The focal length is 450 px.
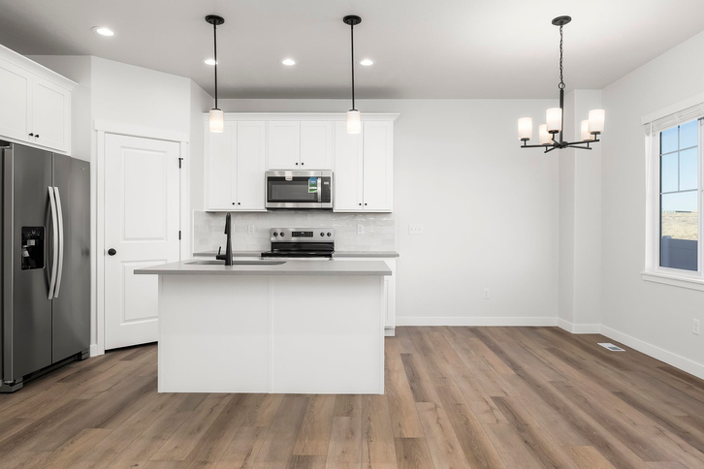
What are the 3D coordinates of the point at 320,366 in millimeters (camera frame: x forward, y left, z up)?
(3191, 211, -934)

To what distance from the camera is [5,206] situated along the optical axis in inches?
131

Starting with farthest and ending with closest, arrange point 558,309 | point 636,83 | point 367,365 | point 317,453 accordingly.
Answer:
1. point 558,309
2. point 636,83
3. point 367,365
4. point 317,453

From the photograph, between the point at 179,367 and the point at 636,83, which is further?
the point at 636,83

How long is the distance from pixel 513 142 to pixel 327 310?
3413mm

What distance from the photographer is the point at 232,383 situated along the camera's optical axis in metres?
3.24

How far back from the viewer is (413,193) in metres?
5.36

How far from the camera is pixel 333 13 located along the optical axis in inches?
128

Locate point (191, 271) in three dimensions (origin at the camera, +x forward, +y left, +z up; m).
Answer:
(2.97, 1.02, -0.24)

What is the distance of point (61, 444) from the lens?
8.27 feet

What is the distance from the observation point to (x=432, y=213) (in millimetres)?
5350

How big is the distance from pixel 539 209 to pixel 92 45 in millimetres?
4828

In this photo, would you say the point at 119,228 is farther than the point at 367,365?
Yes

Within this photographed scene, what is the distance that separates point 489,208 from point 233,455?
13.1ft

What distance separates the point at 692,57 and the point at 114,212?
5.19 meters

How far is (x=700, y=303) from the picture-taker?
332 cm

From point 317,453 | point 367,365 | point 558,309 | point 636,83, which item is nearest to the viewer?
point 317,453

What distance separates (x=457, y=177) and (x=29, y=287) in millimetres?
4217

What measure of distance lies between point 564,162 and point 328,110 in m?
2.88

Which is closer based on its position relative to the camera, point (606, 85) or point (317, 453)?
point (317, 453)

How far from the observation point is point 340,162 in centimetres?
510

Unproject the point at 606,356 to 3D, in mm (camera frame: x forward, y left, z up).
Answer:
(3954, -2353, -1122)

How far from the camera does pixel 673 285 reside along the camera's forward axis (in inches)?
143
